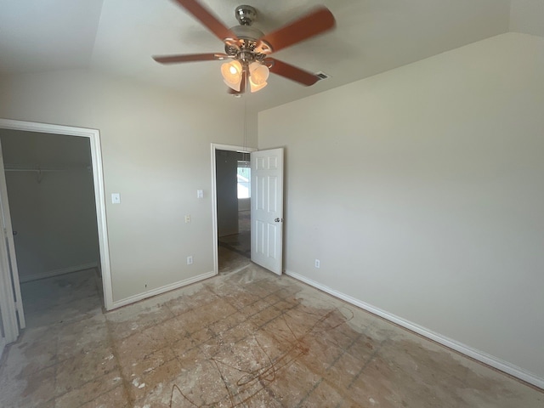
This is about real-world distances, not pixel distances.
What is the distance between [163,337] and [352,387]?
1.76 meters

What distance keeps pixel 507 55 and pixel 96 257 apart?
565 cm

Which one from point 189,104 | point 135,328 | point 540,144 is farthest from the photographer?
point 189,104

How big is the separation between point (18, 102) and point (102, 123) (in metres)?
0.60

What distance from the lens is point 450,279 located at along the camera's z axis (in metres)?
2.01

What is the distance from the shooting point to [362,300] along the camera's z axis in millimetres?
2643

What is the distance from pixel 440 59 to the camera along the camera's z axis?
6.32 ft

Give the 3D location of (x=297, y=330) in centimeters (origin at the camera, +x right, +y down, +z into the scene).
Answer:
(26, 131, 224)

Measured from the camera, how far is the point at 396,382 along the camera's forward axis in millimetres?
1688

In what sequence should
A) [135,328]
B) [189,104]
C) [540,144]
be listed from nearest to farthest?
[540,144] < [135,328] < [189,104]

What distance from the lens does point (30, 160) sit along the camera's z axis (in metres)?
3.12

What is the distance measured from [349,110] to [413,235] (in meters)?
1.57

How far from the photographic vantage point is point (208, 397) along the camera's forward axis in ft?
5.10

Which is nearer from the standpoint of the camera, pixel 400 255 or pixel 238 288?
pixel 400 255

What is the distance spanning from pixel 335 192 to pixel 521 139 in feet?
5.31

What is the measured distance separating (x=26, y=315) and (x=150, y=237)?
58.2 inches

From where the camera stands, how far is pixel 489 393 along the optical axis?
1605 millimetres

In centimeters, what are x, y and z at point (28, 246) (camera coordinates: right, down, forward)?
(-359, 62, 319)

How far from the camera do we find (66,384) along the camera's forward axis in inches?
64.6

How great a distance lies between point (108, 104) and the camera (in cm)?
239

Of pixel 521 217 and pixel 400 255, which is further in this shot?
pixel 400 255

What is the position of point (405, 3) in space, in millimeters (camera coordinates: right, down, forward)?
(826, -1235, 1337)
